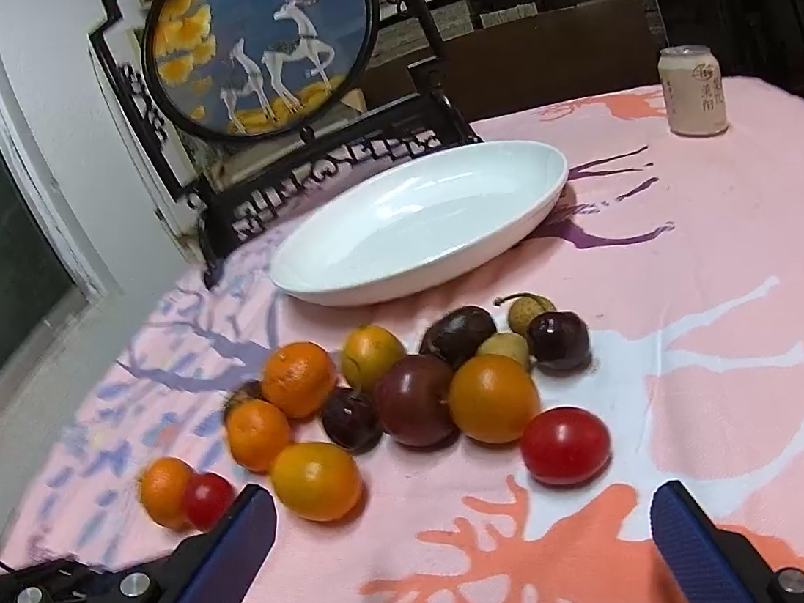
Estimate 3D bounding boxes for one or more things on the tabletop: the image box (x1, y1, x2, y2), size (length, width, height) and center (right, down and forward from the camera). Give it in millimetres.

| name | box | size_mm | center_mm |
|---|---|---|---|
| red cherry tomato | [520, 407, 611, 486] | [30, 22, 21] | [59, 54, 147] |
| yellow orange fruit | [270, 443, 364, 522] | [36, 27, 28] | [-37, 79, 180] |
| dark purple fruit | [373, 355, 455, 448] | [34, 27, 31] | [8, 46, 193] |
| dark purple fruit | [526, 311, 591, 371] | [27, 17, 22] | [71, 19, 192] |

